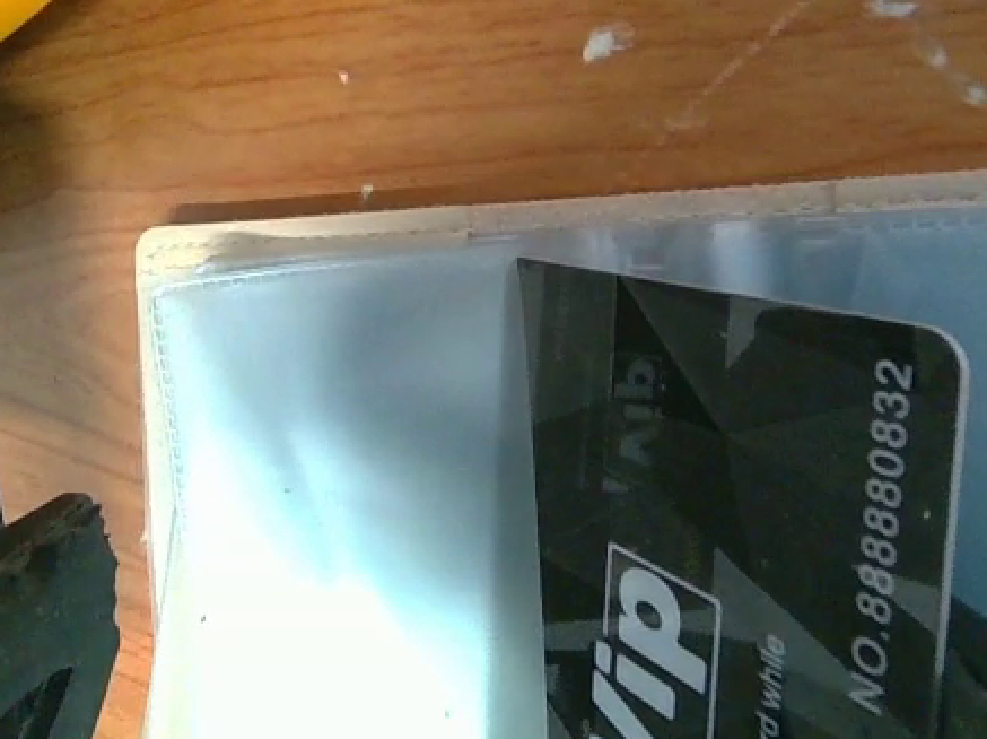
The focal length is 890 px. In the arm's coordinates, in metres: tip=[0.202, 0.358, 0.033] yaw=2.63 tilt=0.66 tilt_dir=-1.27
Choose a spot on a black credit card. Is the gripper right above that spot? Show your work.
Black credit card: at (748, 457)
Spot straight below the gripper: (525, 499)
Error right in the picture ≈ 0.031 m
Error up in the picture ≈ 0.014 m
Picture right, in the arm's axes = (cos(yaw), sin(yaw)) = (cos(2.63), sin(2.63)) = (-0.872, 0.490)
Picture up, in the arm's axes = (-sin(yaw), cos(yaw)) = (-0.490, -0.872)
Move = error right * picture right + error up * picture up = 0.031 * (-0.872, 0.490) + 0.014 * (-0.490, -0.872) = (-0.034, 0.003) m
Target = tip + move = (0.202, 0.358) + (-0.034, 0.003) = (0.168, 0.361) m
Length of the move = sqrt((-0.034)^2 + 0.003^2) = 0.034 m
Lined up (within 0.02 m)? 0.034 >= 0.02, so no
